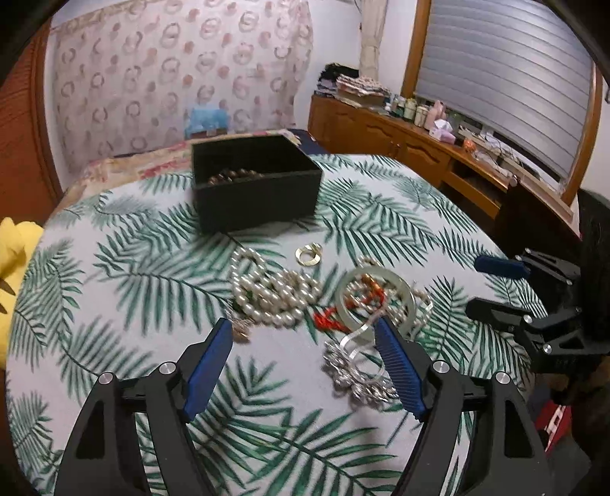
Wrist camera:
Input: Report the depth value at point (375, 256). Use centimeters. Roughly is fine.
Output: 23 cm
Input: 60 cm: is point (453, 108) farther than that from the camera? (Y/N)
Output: Y
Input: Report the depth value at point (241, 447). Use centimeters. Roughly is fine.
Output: 10 cm
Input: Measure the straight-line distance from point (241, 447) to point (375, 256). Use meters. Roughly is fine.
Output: 0.21 m
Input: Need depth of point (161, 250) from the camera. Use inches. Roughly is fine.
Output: 8 in
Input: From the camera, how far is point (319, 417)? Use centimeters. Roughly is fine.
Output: 12 cm
